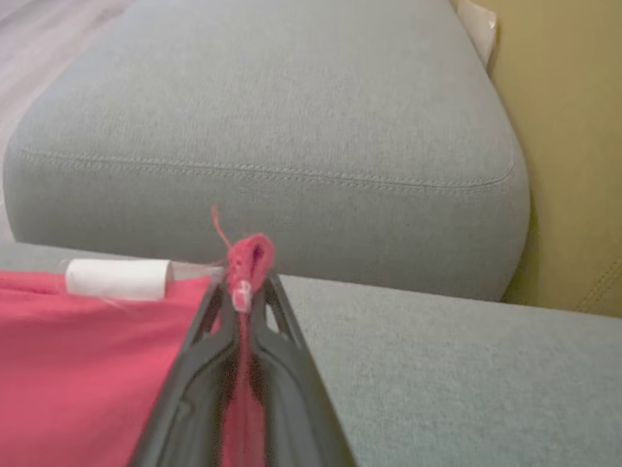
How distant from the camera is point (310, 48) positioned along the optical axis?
1.690 ft

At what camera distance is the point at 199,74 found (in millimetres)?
460

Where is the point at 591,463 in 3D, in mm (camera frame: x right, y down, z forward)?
(119, 99, 196)

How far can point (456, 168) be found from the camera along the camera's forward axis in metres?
0.41

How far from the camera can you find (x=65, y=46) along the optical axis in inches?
55.21

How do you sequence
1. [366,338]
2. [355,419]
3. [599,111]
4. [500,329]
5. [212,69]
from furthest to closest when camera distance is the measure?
[212,69]
[599,111]
[500,329]
[366,338]
[355,419]

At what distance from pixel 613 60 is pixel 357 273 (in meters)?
0.27

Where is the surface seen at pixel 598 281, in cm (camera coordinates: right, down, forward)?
(24.1, 4.1, 39.9)

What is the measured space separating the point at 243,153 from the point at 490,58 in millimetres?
424

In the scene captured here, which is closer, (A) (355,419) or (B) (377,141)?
(A) (355,419)

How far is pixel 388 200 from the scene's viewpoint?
403 millimetres

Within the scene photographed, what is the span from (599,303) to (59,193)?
511mm

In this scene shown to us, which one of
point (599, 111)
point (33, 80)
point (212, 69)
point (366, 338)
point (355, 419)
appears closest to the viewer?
point (355, 419)

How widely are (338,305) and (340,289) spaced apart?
0.02 metres

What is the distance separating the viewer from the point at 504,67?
591mm

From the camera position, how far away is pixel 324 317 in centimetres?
24.7

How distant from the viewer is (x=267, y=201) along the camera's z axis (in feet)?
1.31

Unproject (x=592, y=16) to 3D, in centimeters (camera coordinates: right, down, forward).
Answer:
(24.6, -19.1, 41.6)

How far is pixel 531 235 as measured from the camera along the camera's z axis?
0.46 meters

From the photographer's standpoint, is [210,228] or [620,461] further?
[210,228]

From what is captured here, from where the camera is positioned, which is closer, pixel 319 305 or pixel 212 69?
pixel 319 305

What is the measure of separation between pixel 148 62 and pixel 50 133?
14.3 centimetres

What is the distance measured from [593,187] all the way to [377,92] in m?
0.21
